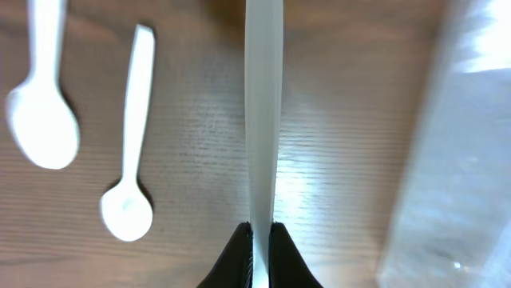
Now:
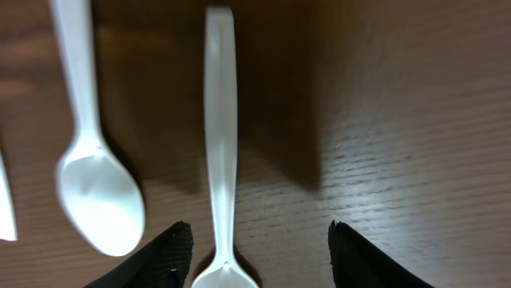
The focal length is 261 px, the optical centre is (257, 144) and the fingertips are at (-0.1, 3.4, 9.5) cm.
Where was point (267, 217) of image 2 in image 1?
[162, 161]
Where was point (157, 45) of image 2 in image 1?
[103, 37]
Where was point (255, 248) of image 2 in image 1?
[152, 179]
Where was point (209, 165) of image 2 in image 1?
[127, 118]
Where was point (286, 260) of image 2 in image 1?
[172, 191]
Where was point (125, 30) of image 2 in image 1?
[85, 22]
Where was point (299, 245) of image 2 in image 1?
[181, 182]
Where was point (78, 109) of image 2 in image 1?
[36, 58]
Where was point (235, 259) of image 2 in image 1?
[137, 185]
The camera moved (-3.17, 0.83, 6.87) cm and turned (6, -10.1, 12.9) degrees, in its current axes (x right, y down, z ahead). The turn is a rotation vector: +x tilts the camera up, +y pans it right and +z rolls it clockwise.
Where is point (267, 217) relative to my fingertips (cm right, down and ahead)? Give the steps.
In image 1: (162, 161)
Lens distortion: small
With the camera's turn undone = (162, 161) rotated by (-6, 10.1, -12.9) degrees = (219, 202)
Parallax in x = 219 - 267 = -48 px
Pixels from centre = 219 - 257 = -38 px
Depth = (focal length · move right - pixels from centre · move ahead) / parallax = (261 · (-3.17) - (-38) · 6.87) / (-48) = (-827.37 - (-261.06)) / (-48) = -566.31 / (-48) = 11.8 cm
Right of the camera = (x - centre x) · depth / focal length = (267 - 257) · 11.8 / 261 = 0.5 cm
Down from the camera = (y - centre y) · depth / focal length = (217 - 144) · 11.8 / 261 = 3.3 cm
From the fingertips = (right, down, depth) - fingertips = (0.5, 3.3, 11.8) - (-0.1, 3.4, 9.5) = (0.6, -0.1, 2.3) cm
Between the fingers? no
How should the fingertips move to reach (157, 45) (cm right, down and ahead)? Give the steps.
In image 1: (103, 37)
Lens distortion: small
With the camera's turn undone = (103, 37) rotated by (-6, 10.1, -12.9) degrees = (148, 103)
Parallax in y = 103 - 45 = 58 px
Pixels from centre = 103 - 144 = -41 px
Depth = (focal length · move down - pixels from centre · move ahead) / parallax = (261 · 0.83 - (-41) · 6.87) / 58 = (216.63 - (-281.67)) / 58 = 498.3 / 58 = 8.6 cm
Right of the camera = (x - centre x) · depth / focal length = (157 - 257) · 8.6 / 261 = -3.3 cm
Down from the camera = (y - centre y) · depth / focal length = (45 - 144) · 8.6 / 261 = -3.3 cm
From the fingertips = (right, down, depth) - fingertips = (-3.3, -3.3, 8.6) - (-0.1, 3.4, 9.5) = (-3.2, -6.7, -0.9) cm
Between the fingers? no
